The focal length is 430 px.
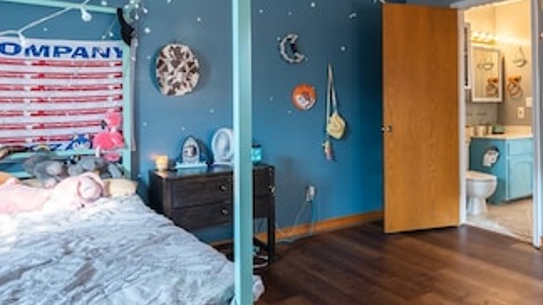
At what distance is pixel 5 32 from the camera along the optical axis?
2.71 meters

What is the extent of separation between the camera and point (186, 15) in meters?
3.20

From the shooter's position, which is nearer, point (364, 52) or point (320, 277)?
point (320, 277)

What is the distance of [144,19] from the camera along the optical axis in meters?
3.09

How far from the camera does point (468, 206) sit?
13.3 feet

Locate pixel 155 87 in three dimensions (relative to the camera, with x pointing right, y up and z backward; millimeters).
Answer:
(-756, 461, -3164)

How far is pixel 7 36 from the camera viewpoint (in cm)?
274

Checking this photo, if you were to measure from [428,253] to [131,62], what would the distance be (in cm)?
244

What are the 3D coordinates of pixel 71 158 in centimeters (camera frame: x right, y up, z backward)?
(-113, -1, -288)

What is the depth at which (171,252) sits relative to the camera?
157cm

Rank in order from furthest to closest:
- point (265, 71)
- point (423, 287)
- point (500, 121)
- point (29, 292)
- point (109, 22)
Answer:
point (500, 121), point (265, 71), point (109, 22), point (423, 287), point (29, 292)

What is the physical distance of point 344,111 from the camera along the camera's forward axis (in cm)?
389

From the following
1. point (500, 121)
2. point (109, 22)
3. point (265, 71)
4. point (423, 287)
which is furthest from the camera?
point (500, 121)

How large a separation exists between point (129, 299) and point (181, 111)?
2.13 meters

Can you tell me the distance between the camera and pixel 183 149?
3.23 meters

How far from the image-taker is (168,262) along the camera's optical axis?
1.47 metres

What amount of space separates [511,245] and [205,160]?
239 cm

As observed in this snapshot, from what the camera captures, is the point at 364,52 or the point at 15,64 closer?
the point at 15,64

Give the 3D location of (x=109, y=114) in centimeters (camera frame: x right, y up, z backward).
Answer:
(-96, 25, -294)

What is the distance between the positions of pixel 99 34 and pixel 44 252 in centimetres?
171

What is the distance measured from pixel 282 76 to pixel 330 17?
729 mm

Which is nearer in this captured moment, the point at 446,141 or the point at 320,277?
the point at 320,277

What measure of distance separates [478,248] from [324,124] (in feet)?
5.35
